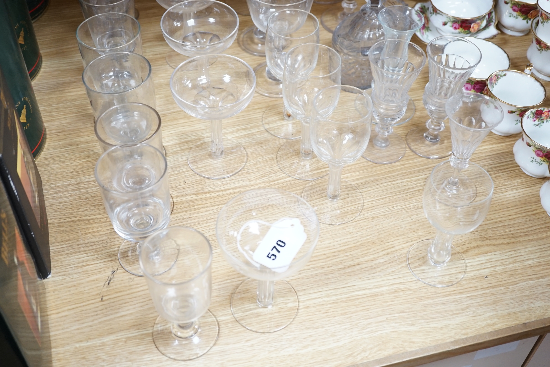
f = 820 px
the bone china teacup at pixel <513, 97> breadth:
7.8 centimetres
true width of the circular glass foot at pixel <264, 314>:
6.6 centimetres
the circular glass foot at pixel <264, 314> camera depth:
81.1 centimetres
